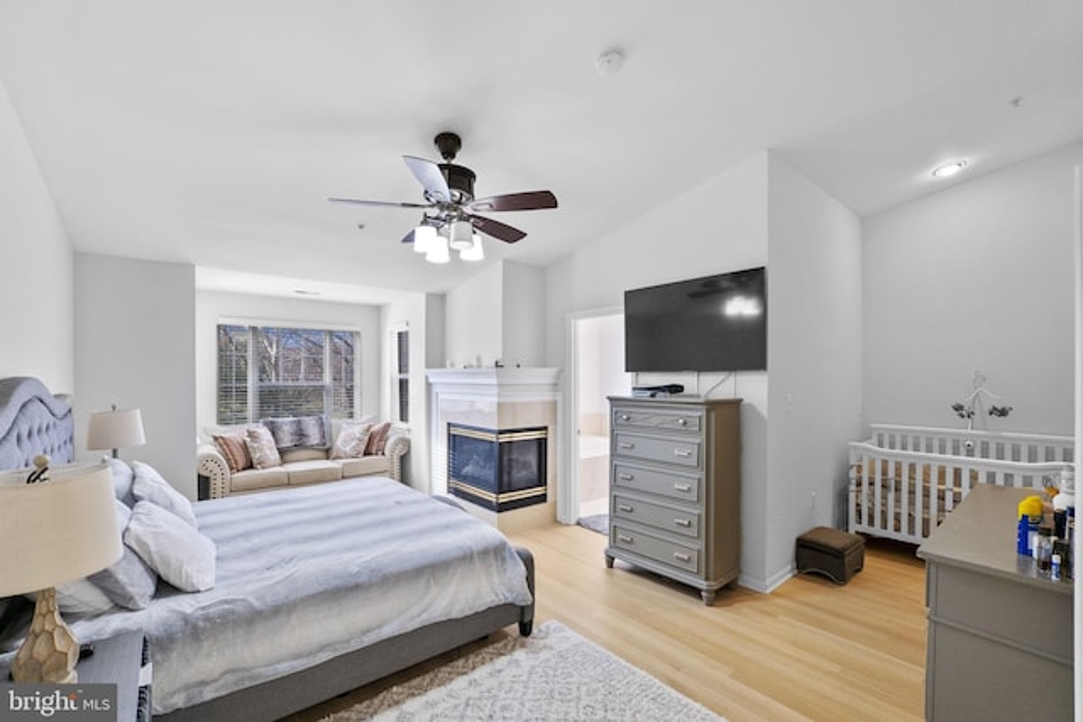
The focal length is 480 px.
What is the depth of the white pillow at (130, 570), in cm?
174.2
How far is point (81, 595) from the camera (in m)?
1.683
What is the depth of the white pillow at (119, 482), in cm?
250.5
